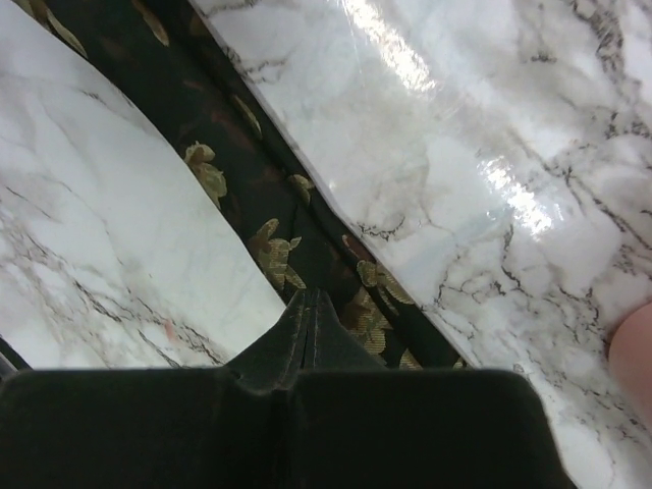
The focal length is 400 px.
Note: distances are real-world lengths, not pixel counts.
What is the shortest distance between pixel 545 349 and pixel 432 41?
12.9cm

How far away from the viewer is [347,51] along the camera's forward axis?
148 millimetres

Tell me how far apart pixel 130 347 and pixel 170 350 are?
23 mm

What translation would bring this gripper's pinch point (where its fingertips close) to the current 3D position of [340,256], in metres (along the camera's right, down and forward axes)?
(0.011, -0.016, 0.015)

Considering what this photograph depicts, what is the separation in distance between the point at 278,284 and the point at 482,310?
86mm

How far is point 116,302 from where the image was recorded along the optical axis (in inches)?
7.87

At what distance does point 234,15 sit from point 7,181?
140 mm

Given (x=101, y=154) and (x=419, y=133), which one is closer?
(x=419, y=133)

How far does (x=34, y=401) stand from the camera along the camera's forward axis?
0.106ft

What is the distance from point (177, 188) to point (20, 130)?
0.269 ft

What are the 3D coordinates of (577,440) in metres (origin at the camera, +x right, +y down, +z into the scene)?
(0.108, 0.084, 0.172)

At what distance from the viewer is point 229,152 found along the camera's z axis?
15.5 cm

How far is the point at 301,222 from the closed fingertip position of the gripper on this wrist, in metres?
0.03

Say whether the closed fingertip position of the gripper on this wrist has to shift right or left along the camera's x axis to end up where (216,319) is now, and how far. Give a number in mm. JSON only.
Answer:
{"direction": "left", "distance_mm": 48}

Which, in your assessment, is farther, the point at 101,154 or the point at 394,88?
the point at 101,154

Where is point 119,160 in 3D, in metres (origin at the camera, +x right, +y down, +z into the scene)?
(-0.094, -0.039, 0.178)

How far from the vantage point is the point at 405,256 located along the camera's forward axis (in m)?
0.16

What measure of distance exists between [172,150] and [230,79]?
41 millimetres

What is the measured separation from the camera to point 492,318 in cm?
16.4

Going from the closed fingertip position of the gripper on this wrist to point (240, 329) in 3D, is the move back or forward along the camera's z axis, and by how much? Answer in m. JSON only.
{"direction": "forward", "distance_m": 0.040}

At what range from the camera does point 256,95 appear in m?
0.16

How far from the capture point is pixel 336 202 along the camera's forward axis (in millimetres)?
164

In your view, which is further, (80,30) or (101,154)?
(101,154)

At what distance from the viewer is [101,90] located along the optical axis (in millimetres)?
171

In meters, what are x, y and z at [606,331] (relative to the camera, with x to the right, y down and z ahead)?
(0.110, 0.034, 0.157)
